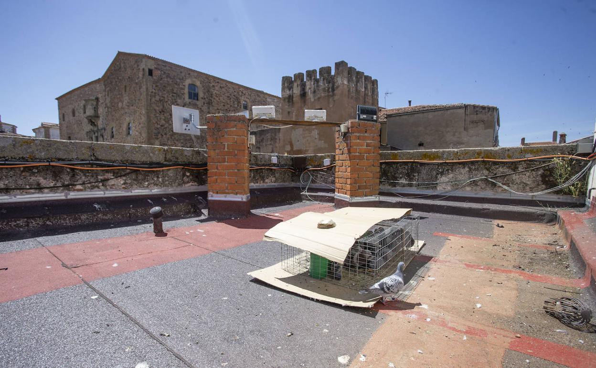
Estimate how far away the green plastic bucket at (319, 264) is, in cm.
288.7
